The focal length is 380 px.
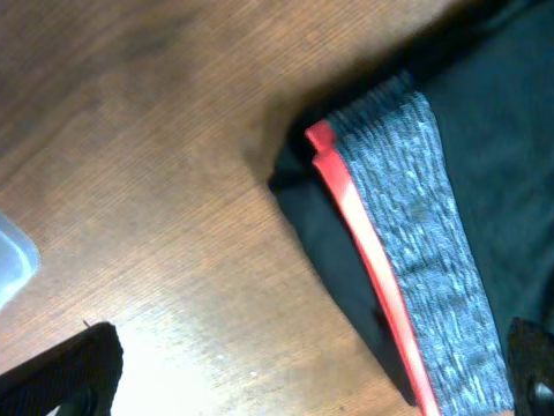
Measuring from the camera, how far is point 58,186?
7.76 inches

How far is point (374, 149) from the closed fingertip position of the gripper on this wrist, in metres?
0.08

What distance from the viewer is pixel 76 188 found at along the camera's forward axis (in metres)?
0.20

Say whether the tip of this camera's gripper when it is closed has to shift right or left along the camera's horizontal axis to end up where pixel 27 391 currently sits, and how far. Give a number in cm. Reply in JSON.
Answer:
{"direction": "left", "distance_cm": 4.8}

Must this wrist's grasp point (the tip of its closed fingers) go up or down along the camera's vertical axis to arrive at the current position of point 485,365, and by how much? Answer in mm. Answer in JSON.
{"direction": "down", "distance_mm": 43}

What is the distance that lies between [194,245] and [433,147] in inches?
5.11

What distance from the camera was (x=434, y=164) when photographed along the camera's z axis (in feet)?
0.47

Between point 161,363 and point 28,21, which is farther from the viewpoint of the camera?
point 161,363

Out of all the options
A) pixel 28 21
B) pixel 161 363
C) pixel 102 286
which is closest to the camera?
pixel 28 21

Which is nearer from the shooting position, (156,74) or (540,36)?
(540,36)

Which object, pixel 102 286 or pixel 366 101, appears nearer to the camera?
pixel 366 101

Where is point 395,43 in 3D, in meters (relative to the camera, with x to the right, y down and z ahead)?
(0.050, -0.070, 0.155)

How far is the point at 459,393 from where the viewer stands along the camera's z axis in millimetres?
182

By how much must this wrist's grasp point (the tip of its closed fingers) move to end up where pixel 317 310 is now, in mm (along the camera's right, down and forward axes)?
(18, 24, 121)

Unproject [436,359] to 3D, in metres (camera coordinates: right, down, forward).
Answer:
(0.079, 0.075, 0.179)

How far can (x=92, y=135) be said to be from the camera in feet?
0.60

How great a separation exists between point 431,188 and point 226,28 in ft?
0.36

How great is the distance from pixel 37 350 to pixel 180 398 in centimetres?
9.6

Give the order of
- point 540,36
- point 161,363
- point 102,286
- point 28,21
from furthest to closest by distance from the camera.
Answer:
point 161,363 > point 102,286 > point 28,21 > point 540,36

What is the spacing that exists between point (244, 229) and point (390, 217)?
0.258 feet

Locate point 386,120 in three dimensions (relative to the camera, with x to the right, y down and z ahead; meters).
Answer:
(0.041, -0.032, 0.137)

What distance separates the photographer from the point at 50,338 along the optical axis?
0.792ft

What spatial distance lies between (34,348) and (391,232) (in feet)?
0.77

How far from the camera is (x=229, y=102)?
17.2cm

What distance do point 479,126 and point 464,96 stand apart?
14 millimetres

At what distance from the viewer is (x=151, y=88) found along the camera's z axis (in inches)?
6.80

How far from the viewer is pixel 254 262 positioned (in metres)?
0.21
